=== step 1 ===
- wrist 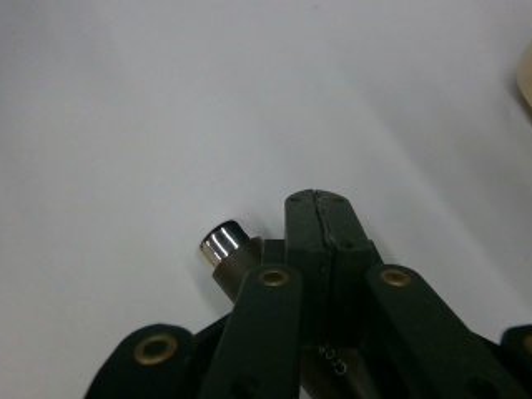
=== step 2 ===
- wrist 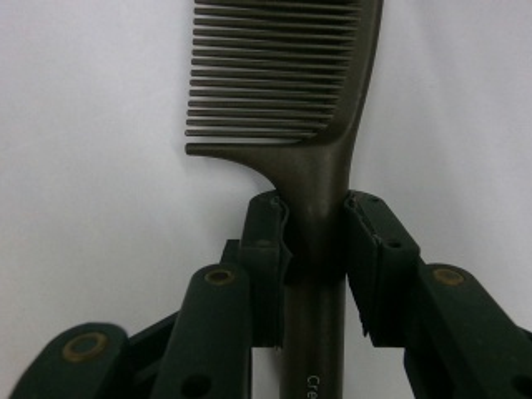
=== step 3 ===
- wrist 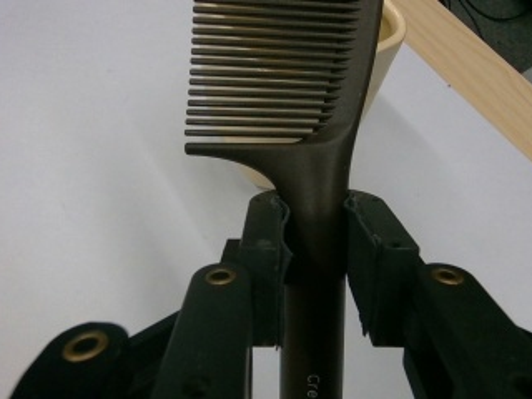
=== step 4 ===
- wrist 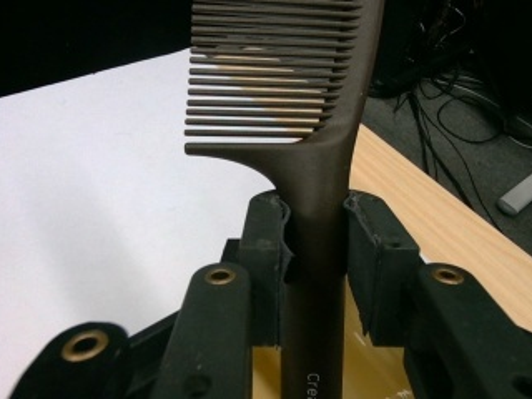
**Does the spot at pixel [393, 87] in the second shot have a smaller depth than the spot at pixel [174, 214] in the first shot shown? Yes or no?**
Yes.

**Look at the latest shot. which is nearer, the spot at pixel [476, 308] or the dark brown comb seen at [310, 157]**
The spot at pixel [476, 308].

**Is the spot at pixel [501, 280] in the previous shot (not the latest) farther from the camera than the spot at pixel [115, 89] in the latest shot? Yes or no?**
No.

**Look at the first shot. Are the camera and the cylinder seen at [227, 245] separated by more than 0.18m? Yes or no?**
No.

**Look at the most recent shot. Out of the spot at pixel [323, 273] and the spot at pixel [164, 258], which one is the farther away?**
The spot at pixel [164, 258].

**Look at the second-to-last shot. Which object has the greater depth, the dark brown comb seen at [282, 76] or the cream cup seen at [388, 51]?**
The cream cup.

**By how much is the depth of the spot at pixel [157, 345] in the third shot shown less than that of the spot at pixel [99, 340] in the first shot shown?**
0.053m.

